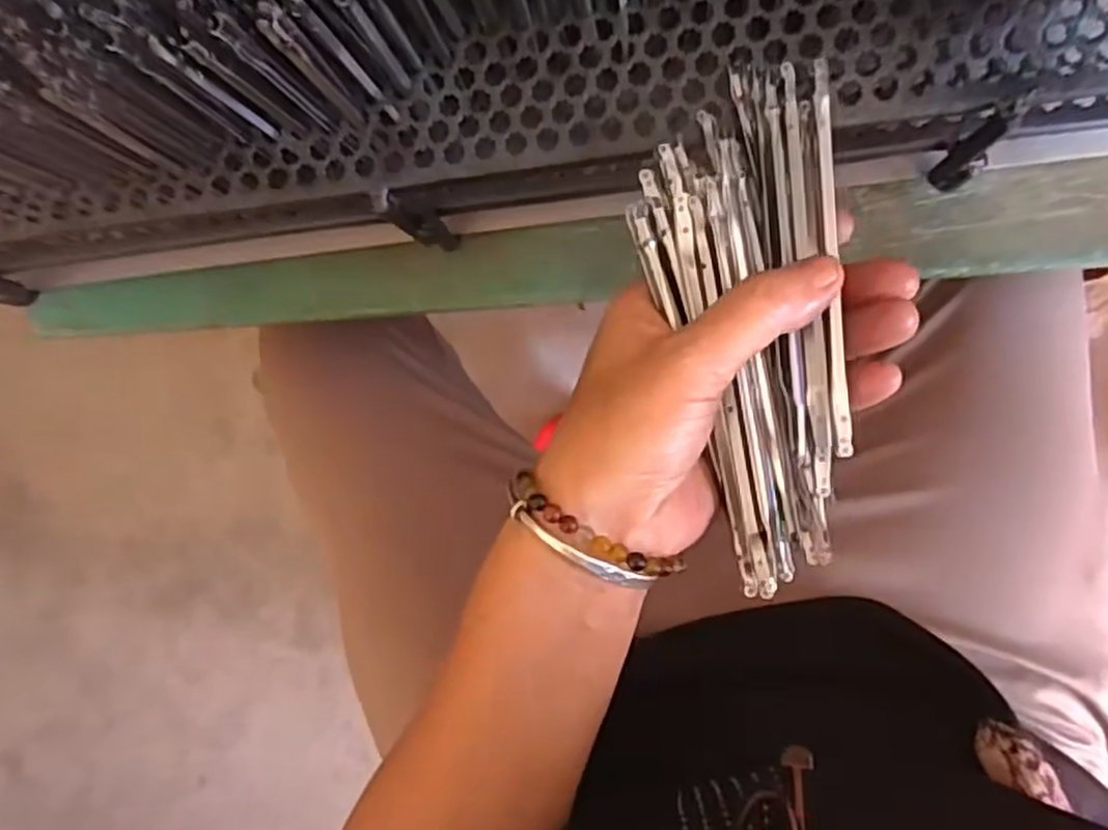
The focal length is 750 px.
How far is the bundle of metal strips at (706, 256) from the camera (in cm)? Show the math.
Edge pixels: (730, 67), (767, 600)
Physical size ≈ 17.6 cm
Size in pixels = √((767 − 730)² + (600 − 67)²) = 534 px
Depth = focal length × physical size / size in pixels = 750 × 17.6 / 534 = 24.7 cm
